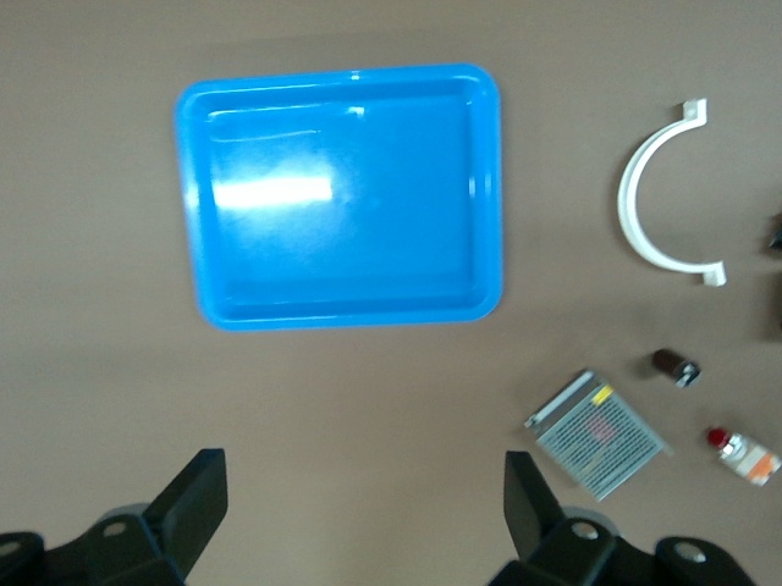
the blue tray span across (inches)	13.2
